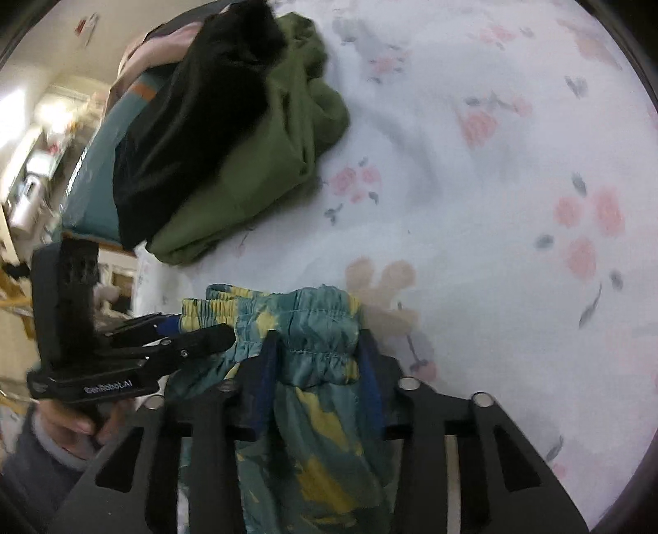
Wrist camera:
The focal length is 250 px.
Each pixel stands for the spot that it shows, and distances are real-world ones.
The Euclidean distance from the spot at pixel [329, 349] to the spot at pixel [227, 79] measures 0.18 m.
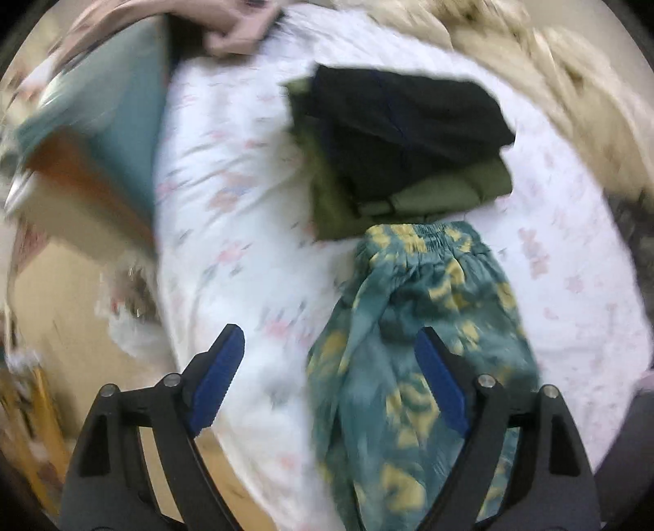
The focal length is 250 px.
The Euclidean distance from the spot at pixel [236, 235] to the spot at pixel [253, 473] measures 0.25 m.
